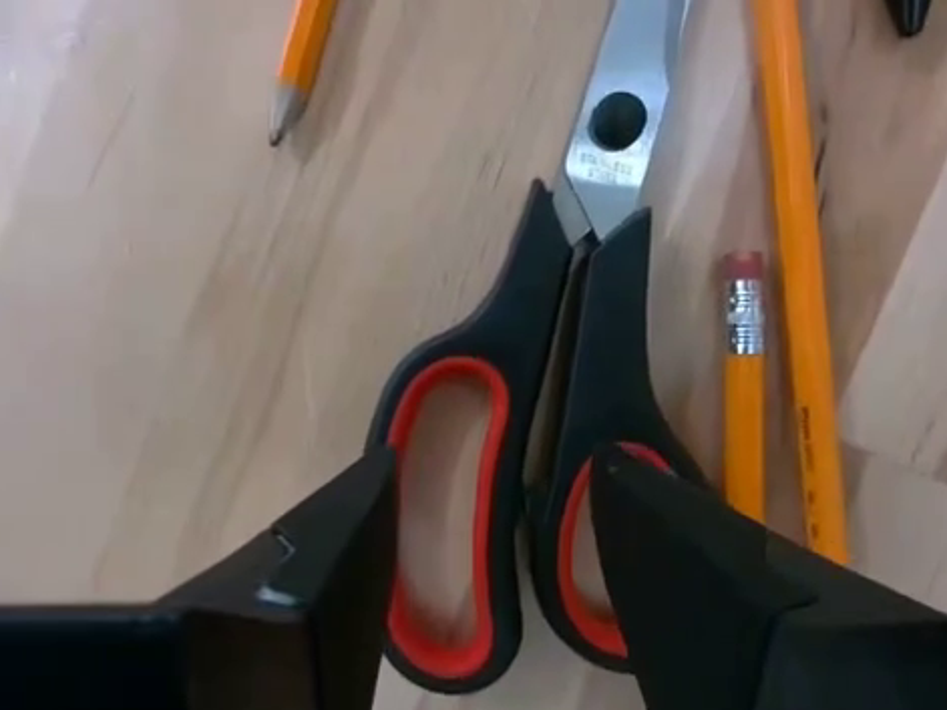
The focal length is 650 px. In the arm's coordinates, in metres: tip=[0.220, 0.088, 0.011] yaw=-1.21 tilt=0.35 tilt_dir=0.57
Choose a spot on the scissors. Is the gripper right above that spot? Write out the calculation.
Scissors: pixel (553, 330)
Spot straight below the gripper: (507, 462)
Gap right in the picture ≈ 0.010 m
Gap up in the picture ≈ 0.026 m
Picture right, in the arm's axes = (cos(yaw), sin(yaw)) = (cos(-1.21), sin(-1.21)) = (0.353, -0.936)
Picture up, in the arm's axes = (-sin(yaw), cos(yaw)) = (0.936, 0.353)
Move = gap right × picture right + gap up × picture up = 0.010 × (0.353, -0.936) + 0.026 × (0.936, 0.353) = (0.028, 0.000) m
Target = tip + move = (0.220, 0.088) + (0.028, 0.000) = (0.248, 0.088) m
Length of the move = √(0.028² + 0.000²) = 0.028 m
Lined up (within 0.02 m)? 0.028 ≥ 0.02, so no
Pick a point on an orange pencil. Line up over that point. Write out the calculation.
Orange pencil: pixel (740, 264)
Spot straight below the gripper: (507, 462)
Gap right in the picture ≈ 0.048 m
Gap up in the picture ≈ 0.040 m
Picture right, in the arm's axes = (cos(yaw), sin(yaw)) = (cos(-1.21), sin(-1.21)) = (0.353, -0.936)
Picture up, in the arm's axes = (-sin(yaw), cos(yaw)) = (0.936, 0.353)
Move = gap right × picture right + gap up × picture up = 0.048 × (0.353, -0.936) + 0.040 × (0.936, 0.353) = (0.054, -0.031) m
Target = tip + move = (0.220, 0.088) + (0.054, -0.031) = (0.274, 0.057) m
Length of the move = √(0.054² + (-0.031)²) = 0.062 m
Lined up before moving (within 0.02 m)? 0.062 ≥ 0.02, so no
